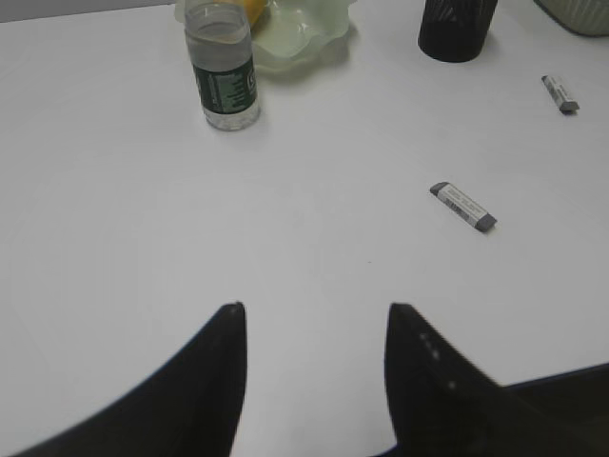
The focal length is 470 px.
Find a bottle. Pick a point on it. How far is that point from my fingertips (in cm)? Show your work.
Where the fingertips would meet: at (313, 335), depth ≈ 12.0 cm
Bottle: at (216, 26), depth ≈ 41.1 cm
Forward = object depth − fingertip depth = 41.1 − 12.0 = 29.1 cm
Right of the fingertips ≈ -7.9 cm
Down from the fingertips ≈ -19.4 cm
Distance = √(forward² + right² + down²) = √(29.1² + (-7.9)² + (-19.4)²) = 35.9 cm
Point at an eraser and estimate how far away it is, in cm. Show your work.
Pixel: (472, 213)
Edge pixels: (437, 184), (491, 228)
Size in the image = √((491 − 437)² + (228 − 184)²) = 70 px
Physical size ≈ 6.2 cm
Distance = focal length × physical size / size in the image = 470 × 6.2 / 70 = 41.6 cm
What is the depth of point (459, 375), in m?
0.084
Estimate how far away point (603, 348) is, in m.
0.352
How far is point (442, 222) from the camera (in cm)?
42.1
